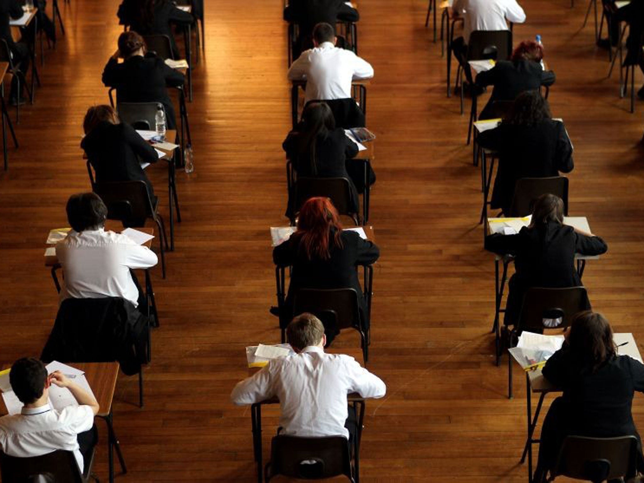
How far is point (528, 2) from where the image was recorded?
11.9 metres

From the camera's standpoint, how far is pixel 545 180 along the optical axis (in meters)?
6.63

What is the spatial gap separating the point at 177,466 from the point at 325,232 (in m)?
1.53

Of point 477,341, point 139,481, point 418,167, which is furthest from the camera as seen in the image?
point 418,167

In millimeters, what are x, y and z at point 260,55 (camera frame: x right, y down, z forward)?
(-656, -1984, 10766)

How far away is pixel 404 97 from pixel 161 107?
9.52ft

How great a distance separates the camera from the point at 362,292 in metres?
6.05

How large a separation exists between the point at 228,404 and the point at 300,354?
59.4 inches

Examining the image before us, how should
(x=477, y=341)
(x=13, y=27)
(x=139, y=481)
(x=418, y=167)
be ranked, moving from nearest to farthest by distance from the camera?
(x=139, y=481) → (x=477, y=341) → (x=418, y=167) → (x=13, y=27)

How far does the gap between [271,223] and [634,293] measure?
2.75 meters

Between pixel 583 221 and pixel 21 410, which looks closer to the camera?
pixel 21 410

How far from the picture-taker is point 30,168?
8703mm

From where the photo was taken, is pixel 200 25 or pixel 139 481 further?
pixel 200 25

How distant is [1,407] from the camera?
477 cm

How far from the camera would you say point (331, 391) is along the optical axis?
4.59 meters

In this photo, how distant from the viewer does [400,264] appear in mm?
7375

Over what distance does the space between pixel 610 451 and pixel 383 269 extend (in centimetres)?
293

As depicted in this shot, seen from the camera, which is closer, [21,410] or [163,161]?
[21,410]

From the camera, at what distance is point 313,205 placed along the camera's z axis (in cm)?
565

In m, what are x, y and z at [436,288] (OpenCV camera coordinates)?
(0.81, 0.33, 7.09)

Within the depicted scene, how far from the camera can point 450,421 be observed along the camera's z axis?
232 inches

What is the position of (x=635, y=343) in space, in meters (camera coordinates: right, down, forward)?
(1.63, 0.53, 5.26)

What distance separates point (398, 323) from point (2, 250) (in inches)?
121
